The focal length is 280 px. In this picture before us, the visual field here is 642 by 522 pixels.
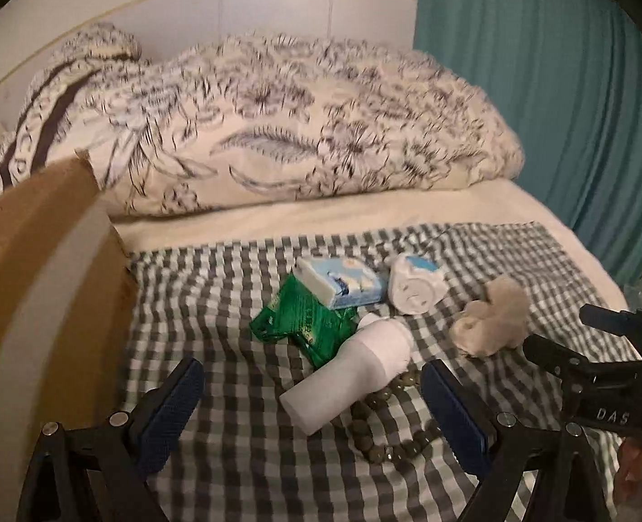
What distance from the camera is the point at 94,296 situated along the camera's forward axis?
0.146 m

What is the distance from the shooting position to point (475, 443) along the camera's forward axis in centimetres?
6.0

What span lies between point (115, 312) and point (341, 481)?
0.206m

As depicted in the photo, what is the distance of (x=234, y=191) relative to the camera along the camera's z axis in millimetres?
336

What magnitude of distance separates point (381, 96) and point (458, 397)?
0.482 metres

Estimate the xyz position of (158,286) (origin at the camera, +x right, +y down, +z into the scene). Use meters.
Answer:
(-0.158, 0.022, 0.238)

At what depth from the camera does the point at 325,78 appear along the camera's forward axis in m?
0.442

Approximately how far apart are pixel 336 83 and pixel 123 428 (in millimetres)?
514

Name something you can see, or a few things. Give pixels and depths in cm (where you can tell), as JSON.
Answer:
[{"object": "crumpled white tissue pack", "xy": [415, 285], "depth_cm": 21.9}, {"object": "teal curtain", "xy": [571, 86]}, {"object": "blue-and-white box", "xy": [345, 281], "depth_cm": 21.7}, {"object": "checked cloth", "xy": [241, 471], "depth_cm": 13.0}, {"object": "cardboard box", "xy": [38, 299]}, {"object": "flowered duvet", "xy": [277, 118], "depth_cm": 32.6}]

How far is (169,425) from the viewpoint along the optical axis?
70 mm

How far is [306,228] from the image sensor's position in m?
0.336

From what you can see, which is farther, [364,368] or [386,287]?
[386,287]

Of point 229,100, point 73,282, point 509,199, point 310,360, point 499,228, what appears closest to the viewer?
point 73,282

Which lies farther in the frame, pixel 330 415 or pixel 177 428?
pixel 330 415

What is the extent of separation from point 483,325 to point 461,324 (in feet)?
0.066

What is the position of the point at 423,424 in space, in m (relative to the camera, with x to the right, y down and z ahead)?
(0.074, 0.113, 0.162)

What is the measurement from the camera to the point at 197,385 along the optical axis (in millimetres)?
97

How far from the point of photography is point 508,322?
0.197 m
